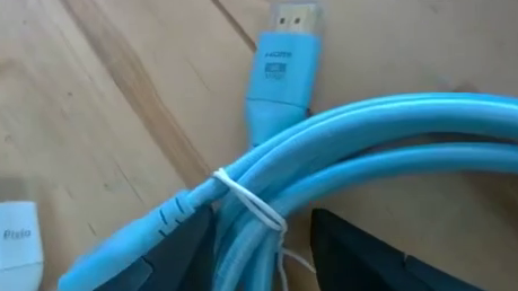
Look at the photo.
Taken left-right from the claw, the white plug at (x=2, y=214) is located 75 millimetres left.
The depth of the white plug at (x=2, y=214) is 102 millimetres.
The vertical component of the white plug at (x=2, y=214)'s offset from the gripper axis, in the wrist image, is 8 millimetres up.
